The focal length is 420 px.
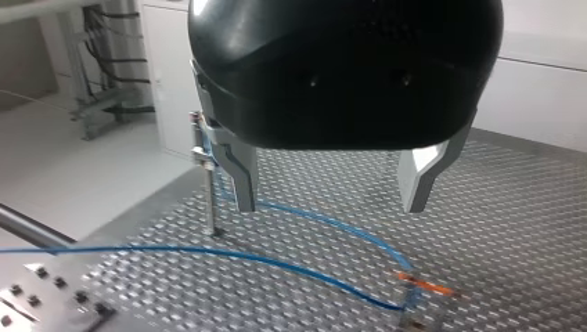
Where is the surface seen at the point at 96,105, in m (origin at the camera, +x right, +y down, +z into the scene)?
(-1.017, -0.369, 2.126)

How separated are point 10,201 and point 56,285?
1.562 m

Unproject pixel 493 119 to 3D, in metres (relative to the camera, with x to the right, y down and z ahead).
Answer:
(0.567, -0.173, 1.226)

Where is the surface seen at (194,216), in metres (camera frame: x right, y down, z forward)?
(-0.142, 0.051, 0.577)

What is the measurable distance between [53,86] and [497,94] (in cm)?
260.5

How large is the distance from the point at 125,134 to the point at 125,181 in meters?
0.456

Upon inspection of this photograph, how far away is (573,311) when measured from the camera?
45.8 centimetres

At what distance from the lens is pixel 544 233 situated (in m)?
0.571

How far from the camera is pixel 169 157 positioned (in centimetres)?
202.7

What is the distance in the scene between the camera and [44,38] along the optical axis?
252.7 cm

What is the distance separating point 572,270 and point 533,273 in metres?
0.051

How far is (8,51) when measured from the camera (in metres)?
2.390

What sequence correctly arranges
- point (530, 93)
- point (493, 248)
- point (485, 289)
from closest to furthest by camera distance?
point (485, 289)
point (493, 248)
point (530, 93)

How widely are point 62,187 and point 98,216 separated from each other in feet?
0.997

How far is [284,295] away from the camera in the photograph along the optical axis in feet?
1.533

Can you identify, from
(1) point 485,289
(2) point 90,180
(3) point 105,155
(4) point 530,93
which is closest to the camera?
(1) point 485,289

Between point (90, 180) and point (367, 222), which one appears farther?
point (90, 180)

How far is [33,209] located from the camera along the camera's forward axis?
168.5cm

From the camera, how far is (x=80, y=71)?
2.029 m

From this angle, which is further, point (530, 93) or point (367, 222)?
point (530, 93)

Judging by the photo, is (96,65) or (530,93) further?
(96,65)

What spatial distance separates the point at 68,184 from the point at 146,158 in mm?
348

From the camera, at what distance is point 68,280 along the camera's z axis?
0.471 m
